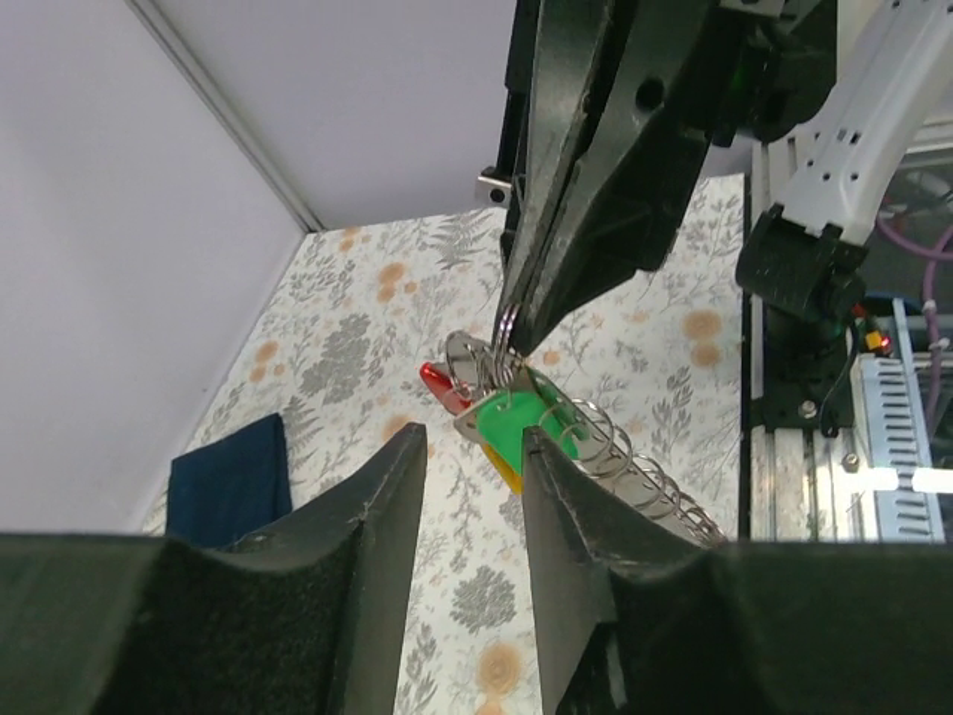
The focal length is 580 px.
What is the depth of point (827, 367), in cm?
51.4
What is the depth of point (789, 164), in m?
0.682
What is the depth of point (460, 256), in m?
0.821
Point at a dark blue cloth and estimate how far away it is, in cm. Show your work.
Location: (230, 487)
Opposite edges: (168, 517), (287, 462)
Apparent size = √((287 − 168)² + (517 − 462)²) = 131 px
Real size ≈ 15.1 cm
Distance from the camera = focal length × real size / apparent size = 580 × 15.1 / 131 = 66.9 cm
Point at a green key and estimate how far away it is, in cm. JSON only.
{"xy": [508, 413], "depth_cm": 16.5}
